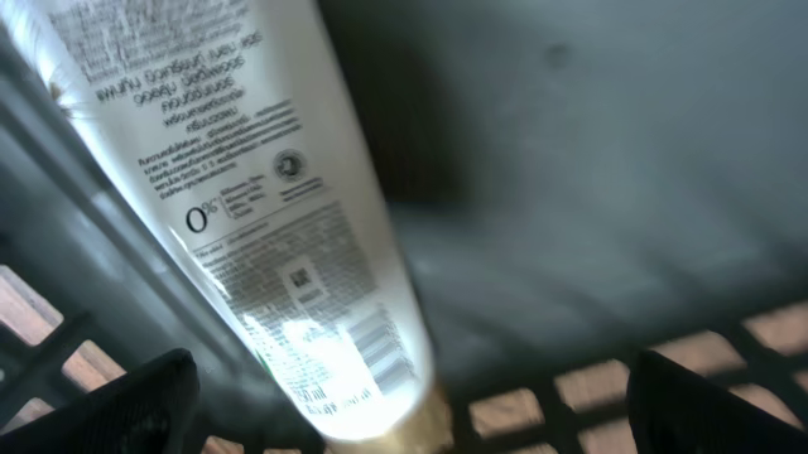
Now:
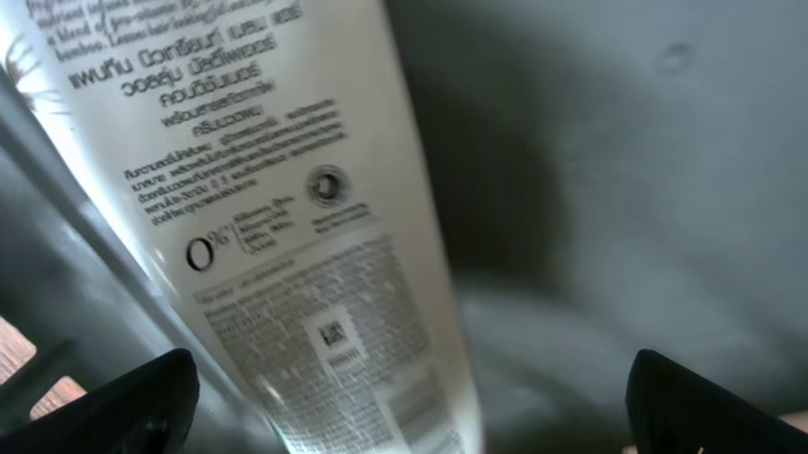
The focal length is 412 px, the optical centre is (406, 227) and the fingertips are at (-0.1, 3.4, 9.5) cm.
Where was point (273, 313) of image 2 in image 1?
[254, 263]
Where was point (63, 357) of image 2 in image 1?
[85, 324]
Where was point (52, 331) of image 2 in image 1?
[74, 302]
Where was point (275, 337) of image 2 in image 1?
[257, 281]
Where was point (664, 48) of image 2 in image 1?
[546, 47]
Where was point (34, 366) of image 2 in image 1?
[63, 330]
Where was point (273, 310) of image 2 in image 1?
[254, 261]
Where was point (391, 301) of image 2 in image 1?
[345, 252]
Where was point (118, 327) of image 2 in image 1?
[127, 300]
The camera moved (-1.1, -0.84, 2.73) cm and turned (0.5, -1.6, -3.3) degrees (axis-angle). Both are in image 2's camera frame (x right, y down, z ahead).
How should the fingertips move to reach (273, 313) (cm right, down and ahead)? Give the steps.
Same point in image 1: (254, 263)
Lens distortion: small
With the camera's turn undone = (254, 263) rotated by (-0.5, 1.6, 3.3) degrees = (265, 258)
Shift in y = 258 - 313 = -55 px
Pixels from centre = 258 - 227 = 31 px
Depth = (focal length * move down - pixels from centre * move ahead) / shift = (412 * (-0.84) - 31 * 2.73) / (-55) = (-346.08 - 84.63) / (-55) = -430.71 / (-55) = 7.8 cm
Right of the camera = (x - centre x) * depth / focal length = (273 - 406) * 7.8 / 412 = -2.5 cm
Down from the camera = (y - centre y) * depth / focal length = (313 - 227) * 7.8 / 412 = 1.6 cm
Offset = (right, down, depth) - fingertips = (-2.5, 1.6, 7.8) - (-0.1, 3.4, 9.5) = (-2.4, -1.8, -1.7) cm
Between the fingers? no
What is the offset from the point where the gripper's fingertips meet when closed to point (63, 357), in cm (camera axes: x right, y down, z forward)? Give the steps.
Same point in image 1: (85, 324)
Lens distortion: small
With the camera's turn undone = (85, 324) rotated by (-0.5, 1.6, 3.3) degrees = (98, 308)
Shift in y = 308 - 357 = -49 px
Pixels from centre = 308 - 227 = 81 px
Depth = (focal length * move down - pixels from centre * move ahead) / shift = (412 * (-0.84) - 81 * 2.73) / (-49) = (-346.08 - 221.13) / (-49) = -567.21 / (-49) = 11.6 cm
Right of the camera = (x - centre x) * depth / focal length = (63 - 406) * 11.6 / 412 = -9.7 cm
Down from the camera = (y - centre y) * depth / focal length = (357 - 227) * 11.6 / 412 = 3.7 cm
Offset = (right, down, depth) - fingertips = (-9.7, 3.7, 11.6) - (-0.1, 3.4, 9.5) = (-9.6, 0.3, 2.1) cm
Between the fingers? no
